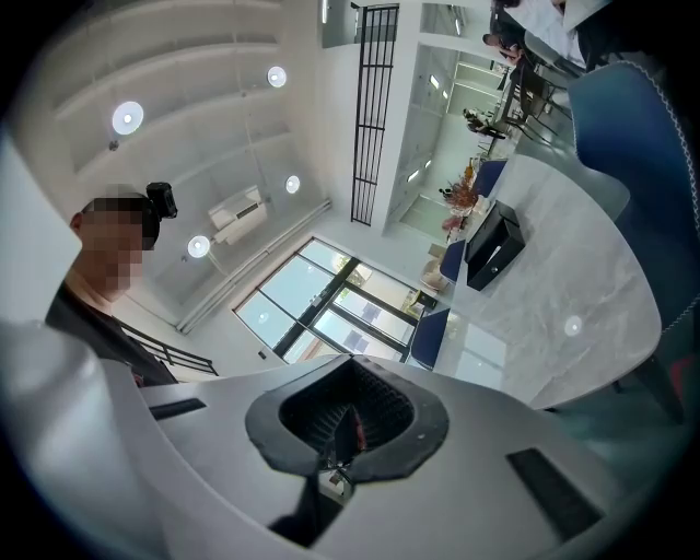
Operator: Would the box at (492, 246) be more than 0.3 metres from the camera in this shot?
A: No B: Yes
Robot: B
Operator: Please report the distance between the lens and the point at (424, 206).
A: 5.6 metres B: 12.3 metres
Robot: A
Operator: From where the camera is, is the point at (454, 195) the more distant one compared to the point at (233, 177)?
A: No B: Yes
Robot: A
Operator: How much distance separates the camera from the point at (348, 237)?
A: 3.2 metres B: 5.1 metres
Robot: B
Operator: Now find how far the box at (492, 246) is from the point at (319, 295).
A: 2.6 metres B: 4.0 metres C: 9.1 metres D: 6.0 metres
Robot: B
Operator: Need the farther of the point at (370, 294) and the point at (330, 188) from the camera.
A: the point at (370, 294) B: the point at (330, 188)
Robot: B
Operator: Is it more than 6 metres from the camera to the point at (319, 295)?
A: No B: Yes
Robot: A
